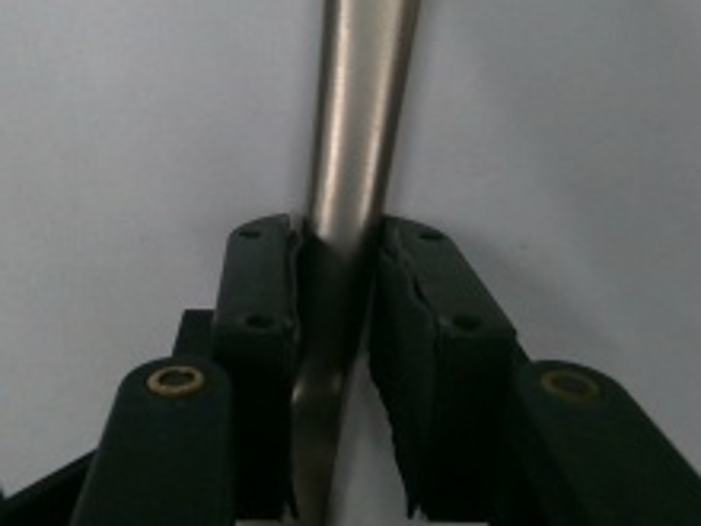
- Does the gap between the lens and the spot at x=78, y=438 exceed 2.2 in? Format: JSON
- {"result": true}
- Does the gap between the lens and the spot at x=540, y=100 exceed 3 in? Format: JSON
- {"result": true}
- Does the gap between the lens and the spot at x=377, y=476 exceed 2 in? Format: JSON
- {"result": true}
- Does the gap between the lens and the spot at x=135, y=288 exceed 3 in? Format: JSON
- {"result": true}
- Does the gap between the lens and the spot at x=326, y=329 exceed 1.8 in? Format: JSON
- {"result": true}
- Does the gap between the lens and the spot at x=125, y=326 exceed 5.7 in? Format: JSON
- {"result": false}
